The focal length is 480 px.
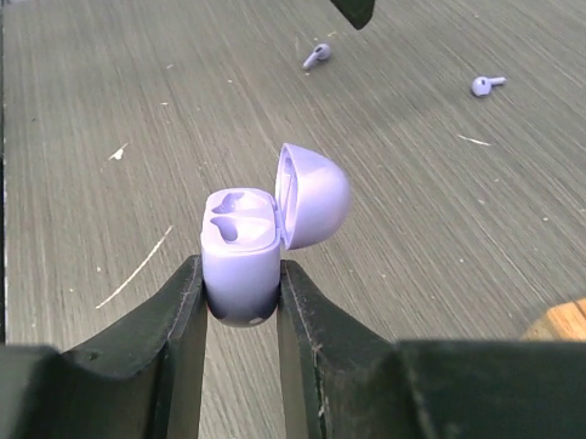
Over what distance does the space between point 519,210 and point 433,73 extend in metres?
0.157

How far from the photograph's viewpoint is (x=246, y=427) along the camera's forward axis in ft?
0.874

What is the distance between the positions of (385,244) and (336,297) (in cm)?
5.3

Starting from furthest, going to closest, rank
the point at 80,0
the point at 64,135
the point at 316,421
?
1. the point at 80,0
2. the point at 64,135
3. the point at 316,421

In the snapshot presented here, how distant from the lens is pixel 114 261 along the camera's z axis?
332 mm

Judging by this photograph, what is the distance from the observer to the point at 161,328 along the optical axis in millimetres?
88

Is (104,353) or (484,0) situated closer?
(104,353)

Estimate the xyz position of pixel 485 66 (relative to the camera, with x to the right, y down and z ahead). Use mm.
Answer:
(172, -138, 440)

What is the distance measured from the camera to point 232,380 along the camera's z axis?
28.2cm

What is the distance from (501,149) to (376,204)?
112 millimetres

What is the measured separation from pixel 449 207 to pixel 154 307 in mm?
289

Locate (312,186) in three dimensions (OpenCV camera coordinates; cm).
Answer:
(0.4, -0.8, 11.6)

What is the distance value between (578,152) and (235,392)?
12.09 inches

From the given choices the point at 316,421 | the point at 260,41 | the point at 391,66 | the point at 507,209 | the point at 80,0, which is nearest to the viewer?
the point at 316,421

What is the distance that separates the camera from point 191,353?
102 millimetres

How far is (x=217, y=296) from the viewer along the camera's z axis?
0.119 meters

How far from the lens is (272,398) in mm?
276

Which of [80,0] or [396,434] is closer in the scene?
[396,434]

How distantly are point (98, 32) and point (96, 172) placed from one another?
0.703 ft

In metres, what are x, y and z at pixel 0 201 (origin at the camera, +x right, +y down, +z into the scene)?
(-0.241, -0.014, 0.370)

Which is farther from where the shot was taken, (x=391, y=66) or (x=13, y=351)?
(x=391, y=66)

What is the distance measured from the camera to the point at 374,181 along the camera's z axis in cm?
36.7

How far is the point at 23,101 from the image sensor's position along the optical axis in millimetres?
443
